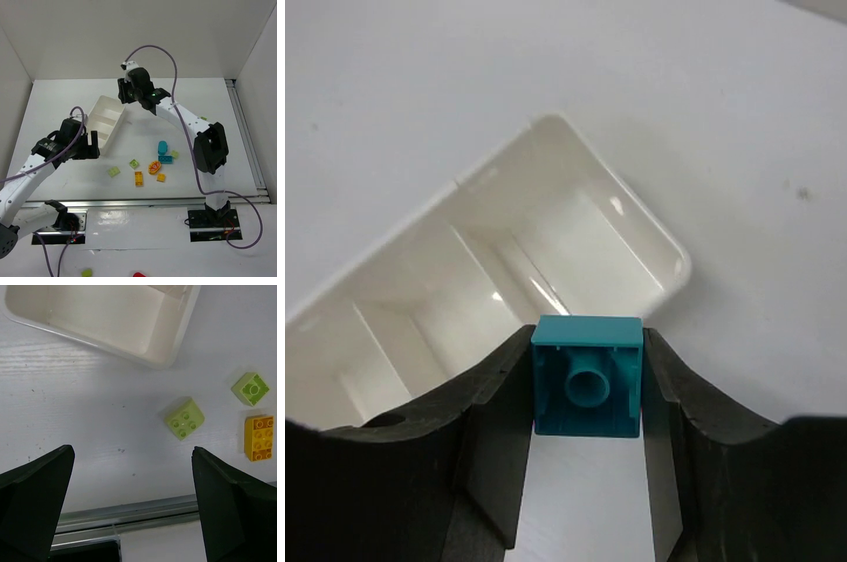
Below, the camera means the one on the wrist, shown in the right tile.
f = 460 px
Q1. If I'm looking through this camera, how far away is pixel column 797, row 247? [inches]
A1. 12.7 in

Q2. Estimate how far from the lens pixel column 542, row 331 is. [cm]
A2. 13.5 cm

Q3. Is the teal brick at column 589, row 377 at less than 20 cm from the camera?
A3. yep

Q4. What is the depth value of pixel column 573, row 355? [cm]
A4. 13.1 cm

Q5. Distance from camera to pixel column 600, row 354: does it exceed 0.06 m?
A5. yep

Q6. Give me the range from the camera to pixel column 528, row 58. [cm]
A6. 40.5 cm

